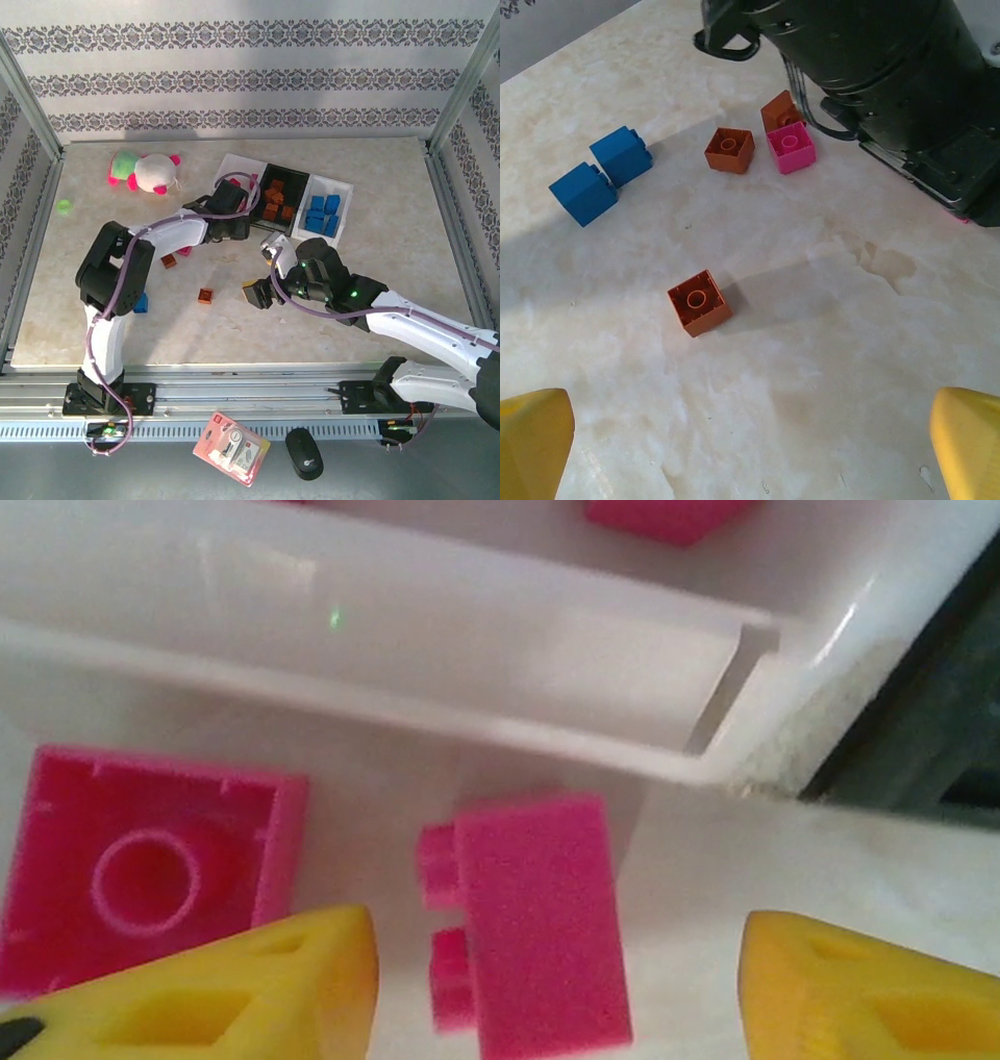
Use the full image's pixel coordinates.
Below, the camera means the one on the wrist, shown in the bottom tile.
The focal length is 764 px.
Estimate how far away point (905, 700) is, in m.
0.087
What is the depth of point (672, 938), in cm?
12.8
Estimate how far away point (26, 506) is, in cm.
8.1
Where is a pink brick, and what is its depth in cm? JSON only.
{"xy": [527, 954], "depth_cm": 9.4}
